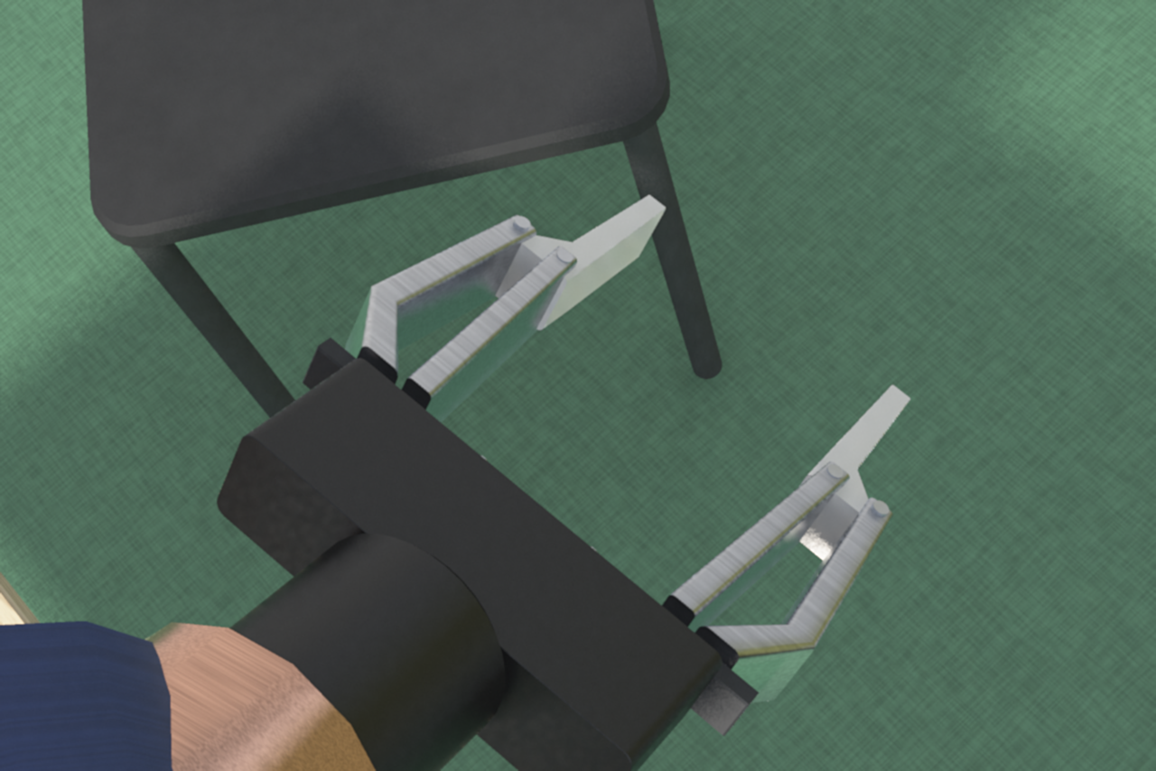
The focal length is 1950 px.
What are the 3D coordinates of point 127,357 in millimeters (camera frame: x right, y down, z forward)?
(-445, -27, 1932)

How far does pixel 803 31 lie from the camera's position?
6.384 feet

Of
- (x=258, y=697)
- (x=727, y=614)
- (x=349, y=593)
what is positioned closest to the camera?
(x=258, y=697)

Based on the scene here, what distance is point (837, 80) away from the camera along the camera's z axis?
1.915 metres

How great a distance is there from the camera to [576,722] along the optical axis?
42.2 cm

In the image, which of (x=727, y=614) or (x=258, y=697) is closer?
(x=258, y=697)

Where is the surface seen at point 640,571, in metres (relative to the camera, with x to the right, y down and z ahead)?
(0.056, 0.166, 1.742)

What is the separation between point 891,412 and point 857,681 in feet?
3.817

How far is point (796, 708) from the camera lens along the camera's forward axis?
166.6cm

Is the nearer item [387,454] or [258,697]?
[258,697]

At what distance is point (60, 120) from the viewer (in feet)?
6.787

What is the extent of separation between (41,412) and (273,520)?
1547 mm

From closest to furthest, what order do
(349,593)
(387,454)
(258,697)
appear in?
(258,697) → (349,593) → (387,454)

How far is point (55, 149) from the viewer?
2054 mm

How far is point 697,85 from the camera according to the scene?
1942mm

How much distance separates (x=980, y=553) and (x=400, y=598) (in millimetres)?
1345

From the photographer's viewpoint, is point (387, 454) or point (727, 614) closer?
point (387, 454)

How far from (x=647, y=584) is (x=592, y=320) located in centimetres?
27.1

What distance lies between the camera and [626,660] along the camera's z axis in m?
0.436

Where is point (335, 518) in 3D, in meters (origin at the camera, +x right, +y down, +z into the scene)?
(-0.054, 0.030, 0.435)

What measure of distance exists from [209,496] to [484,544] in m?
1.448

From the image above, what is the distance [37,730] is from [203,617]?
150.1 cm

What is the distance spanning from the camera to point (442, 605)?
411mm
